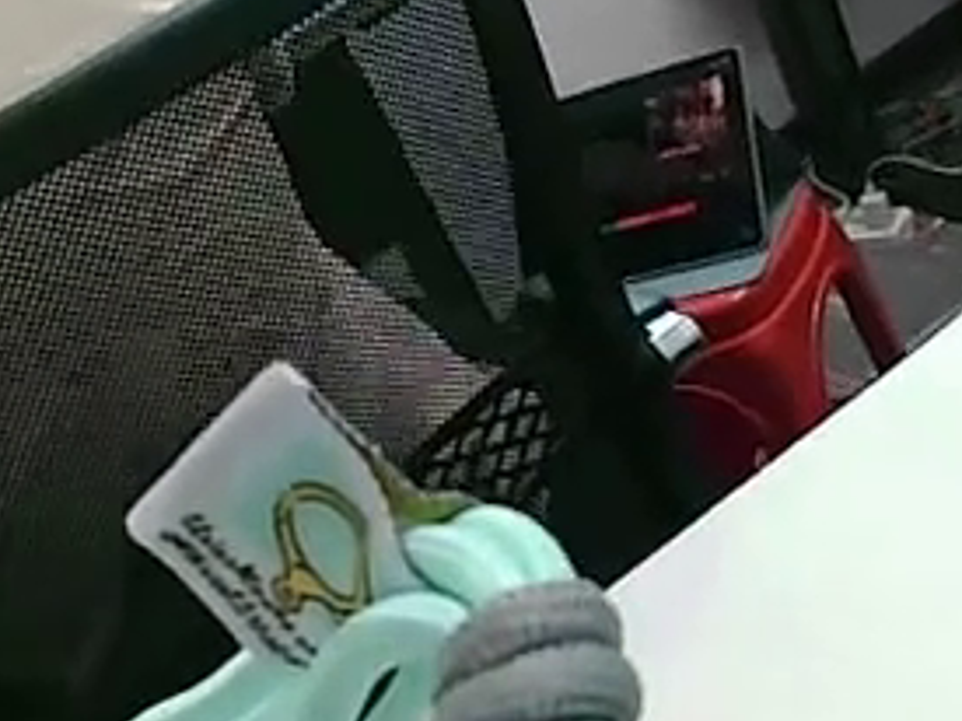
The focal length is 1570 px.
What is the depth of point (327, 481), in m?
0.150
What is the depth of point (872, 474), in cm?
58.5
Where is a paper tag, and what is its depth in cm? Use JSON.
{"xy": [278, 516], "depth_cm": 15.1}
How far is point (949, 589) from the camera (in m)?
0.519
